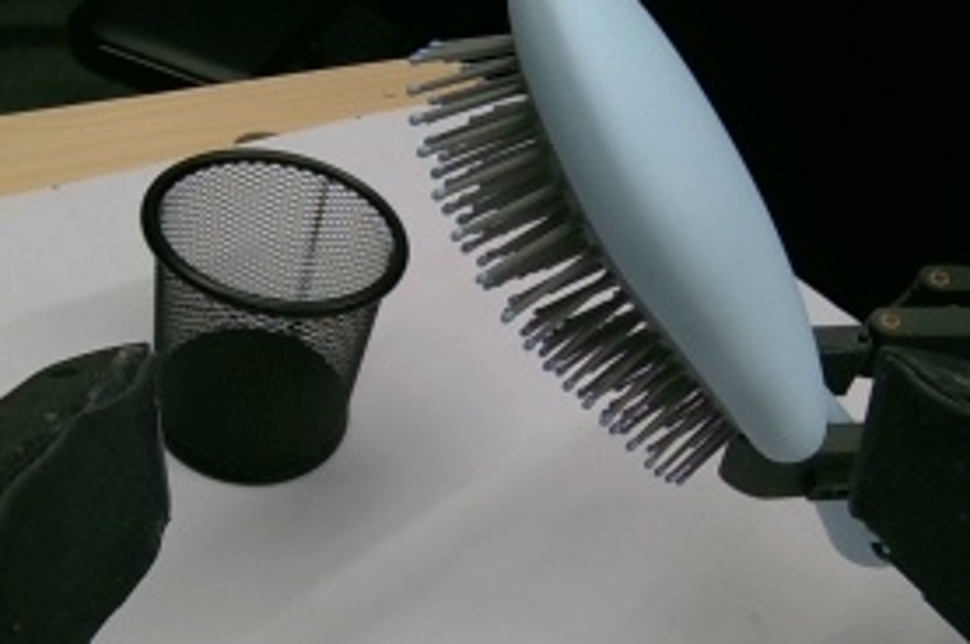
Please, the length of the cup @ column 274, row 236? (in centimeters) Approximately 12.6 cm.
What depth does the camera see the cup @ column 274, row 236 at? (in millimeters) Approximately 311 mm.
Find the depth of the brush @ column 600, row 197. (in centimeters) Approximately 12.1 cm.
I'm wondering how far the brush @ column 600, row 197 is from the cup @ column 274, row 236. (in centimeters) Approximately 21.6 cm.
